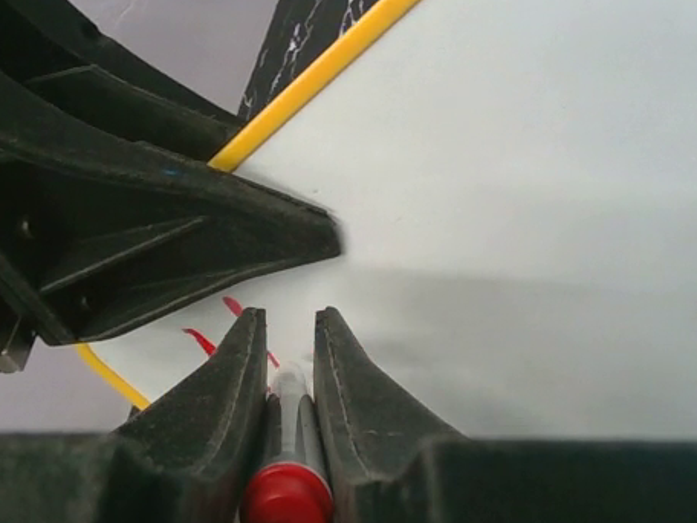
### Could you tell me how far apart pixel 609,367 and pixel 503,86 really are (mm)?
87

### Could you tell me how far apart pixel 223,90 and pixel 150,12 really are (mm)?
105

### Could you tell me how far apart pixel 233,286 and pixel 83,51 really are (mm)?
79

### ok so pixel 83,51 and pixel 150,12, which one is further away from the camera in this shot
pixel 150,12

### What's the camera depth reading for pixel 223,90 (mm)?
668

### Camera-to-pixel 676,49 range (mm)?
140

